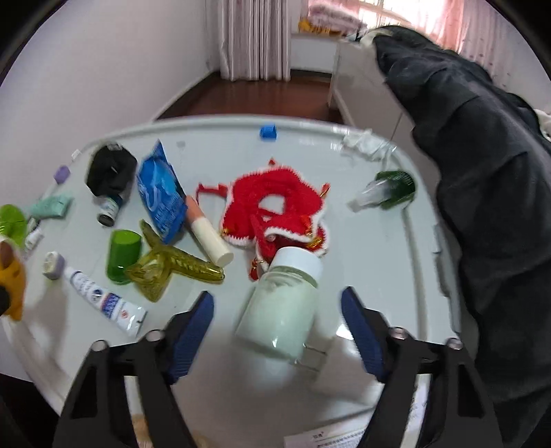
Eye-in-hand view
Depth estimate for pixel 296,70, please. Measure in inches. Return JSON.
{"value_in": 54.5}
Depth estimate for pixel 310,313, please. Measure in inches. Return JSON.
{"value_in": 4.7}
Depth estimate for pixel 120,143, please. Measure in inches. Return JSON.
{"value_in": 11.0}
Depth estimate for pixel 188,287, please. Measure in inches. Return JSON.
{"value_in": 6.2}
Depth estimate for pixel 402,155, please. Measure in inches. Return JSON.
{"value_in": 9.7}
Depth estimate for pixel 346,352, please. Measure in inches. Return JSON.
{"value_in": 4.4}
